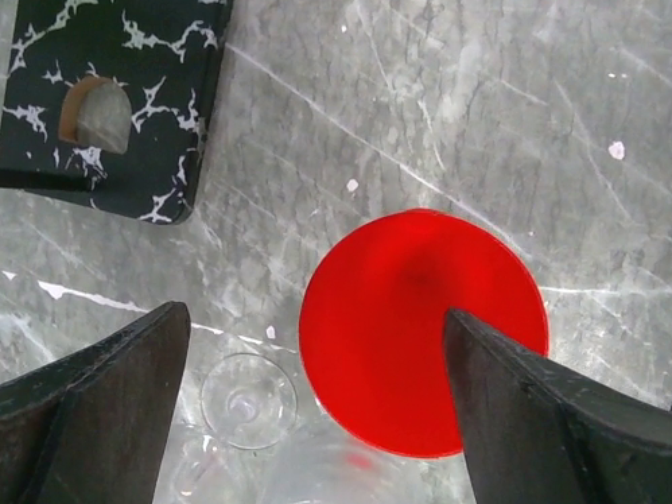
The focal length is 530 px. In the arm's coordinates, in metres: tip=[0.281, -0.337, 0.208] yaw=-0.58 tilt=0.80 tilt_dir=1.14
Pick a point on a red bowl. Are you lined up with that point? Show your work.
Red bowl: at (381, 293)
Going straight down, the gripper lands at: (339, 297)
Gap right in the picture ≈ 0.014 m
Gap up in the picture ≈ 0.002 m
Picture right, in the arm's axes = (cos(yaw), sin(yaw)) = (cos(-0.58), sin(-0.58)) = (0.836, -0.548)
Picture up, in the arm's axes = (-sin(yaw), cos(yaw)) = (0.548, 0.836)
Move = gap right × picture right + gap up × picture up = 0.014 × (0.836, -0.548) + 0.002 × (0.548, 0.836) = (0.013, -0.006) m
Target = tip + move = (0.281, -0.337) + (0.013, -0.006) = (0.294, -0.343) m
Length of the move = √(0.013² + (-0.006)²) = 0.014 m
Lined up (within 0.02 m)? 0.014 < 0.02, so yes
